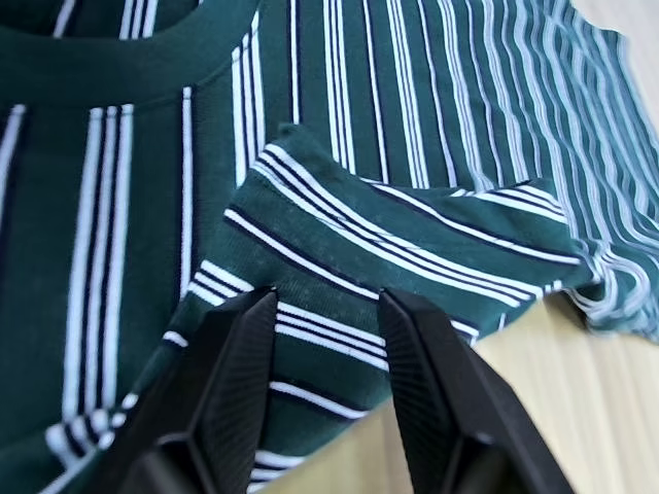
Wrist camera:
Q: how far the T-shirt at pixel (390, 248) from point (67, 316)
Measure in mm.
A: 108
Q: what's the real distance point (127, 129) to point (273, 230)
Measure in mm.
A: 58
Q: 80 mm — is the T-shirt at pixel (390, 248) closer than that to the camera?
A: no
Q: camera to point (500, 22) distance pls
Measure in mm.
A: 227
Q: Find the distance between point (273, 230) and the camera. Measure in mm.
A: 111
